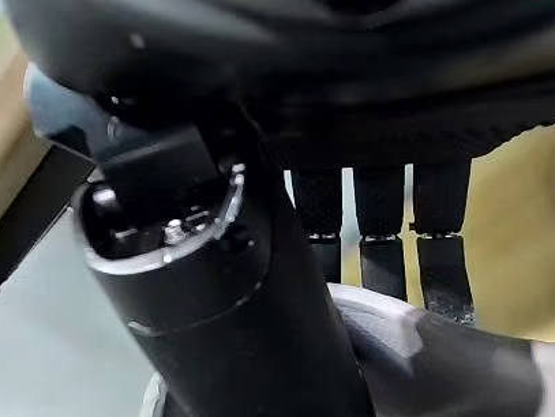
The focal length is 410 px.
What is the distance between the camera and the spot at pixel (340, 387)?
It's about 7.2 cm away.

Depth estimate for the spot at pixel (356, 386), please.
Close to 7.6 cm.

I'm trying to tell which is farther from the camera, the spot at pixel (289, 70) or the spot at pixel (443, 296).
The more distant is the spot at pixel (443, 296).

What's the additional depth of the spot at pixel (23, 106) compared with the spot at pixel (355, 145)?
I'd say 8.7 cm.

